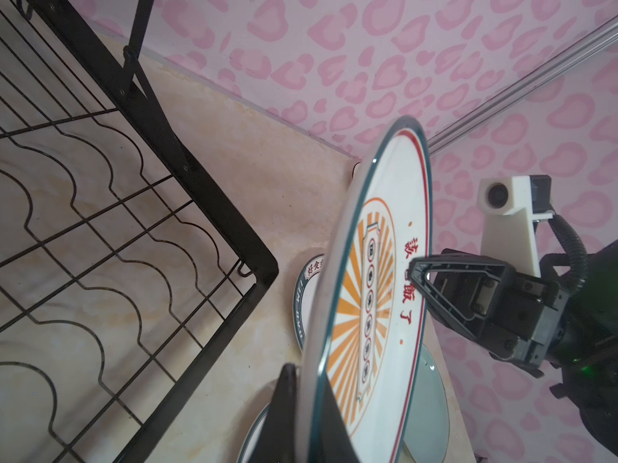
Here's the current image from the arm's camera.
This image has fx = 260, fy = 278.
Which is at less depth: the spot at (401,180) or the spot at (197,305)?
spot at (401,180)
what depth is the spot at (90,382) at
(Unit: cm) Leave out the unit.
19.8
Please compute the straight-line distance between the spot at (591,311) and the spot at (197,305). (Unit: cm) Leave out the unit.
36.3
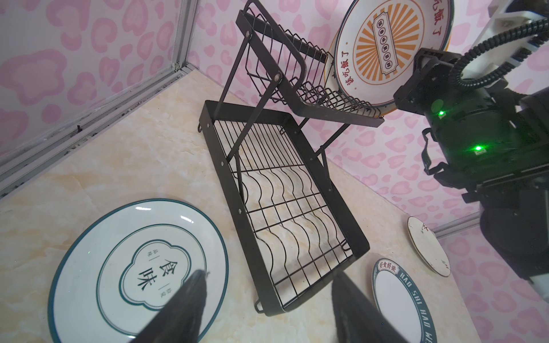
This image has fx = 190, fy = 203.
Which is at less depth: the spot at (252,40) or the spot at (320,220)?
spot at (252,40)
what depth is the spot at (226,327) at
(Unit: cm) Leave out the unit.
28.0
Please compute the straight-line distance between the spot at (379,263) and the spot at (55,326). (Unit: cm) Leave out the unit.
59.4
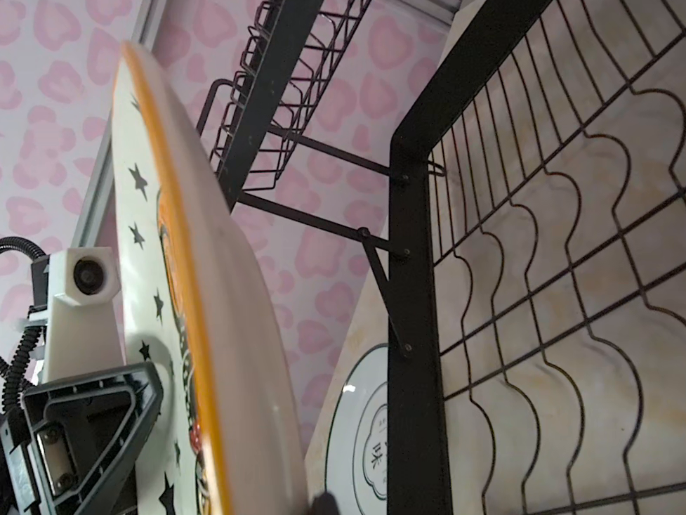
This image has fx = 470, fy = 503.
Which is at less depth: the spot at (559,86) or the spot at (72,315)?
spot at (72,315)
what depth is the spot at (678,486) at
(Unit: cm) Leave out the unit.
23.2
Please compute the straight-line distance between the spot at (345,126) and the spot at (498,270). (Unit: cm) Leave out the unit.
41.6
